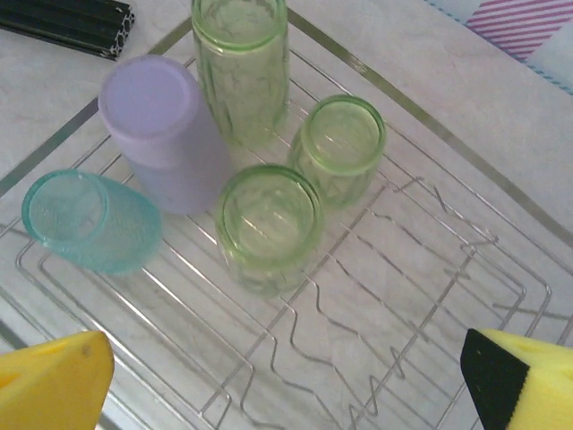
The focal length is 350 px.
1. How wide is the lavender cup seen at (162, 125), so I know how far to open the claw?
Approximately 6.2 centimetres.
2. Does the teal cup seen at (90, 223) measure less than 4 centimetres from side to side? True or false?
False.
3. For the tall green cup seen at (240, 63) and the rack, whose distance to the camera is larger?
It would be the rack.
